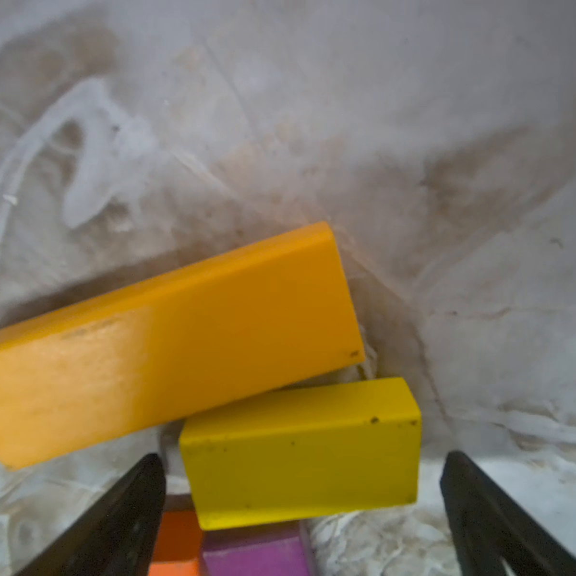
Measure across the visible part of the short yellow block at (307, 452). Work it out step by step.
True size ≈ 6.1 cm
Edge pixels: (185, 469), (421, 437)
Size in the image = √((421 - 185)² + (469 - 437)²) = 238 px
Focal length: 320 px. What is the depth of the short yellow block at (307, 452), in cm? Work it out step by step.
Depth = focal length × true size / size in the image = 320 × 6.1 / 238 = 8.2 cm
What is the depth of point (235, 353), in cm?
7.1
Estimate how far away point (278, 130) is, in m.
0.071
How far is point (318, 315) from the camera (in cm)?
6.9
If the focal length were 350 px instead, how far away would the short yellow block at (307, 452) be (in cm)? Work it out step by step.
Depth = focal length × true size / size in the image = 350 × 6.1 / 238 = 9.0 cm
